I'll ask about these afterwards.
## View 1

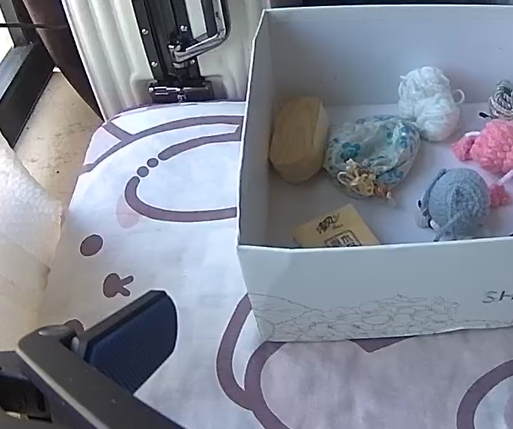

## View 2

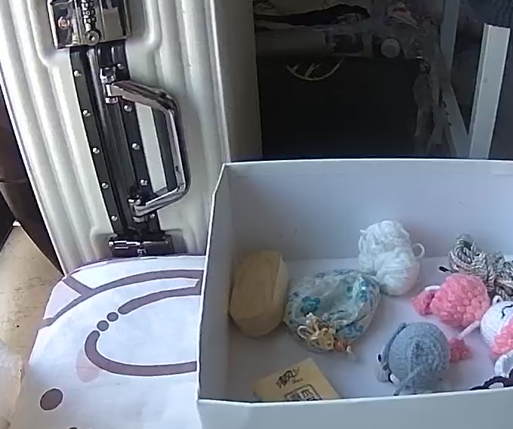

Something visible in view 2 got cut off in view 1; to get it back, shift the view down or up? up
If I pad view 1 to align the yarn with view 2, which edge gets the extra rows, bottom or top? top
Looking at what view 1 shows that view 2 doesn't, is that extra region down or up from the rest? down
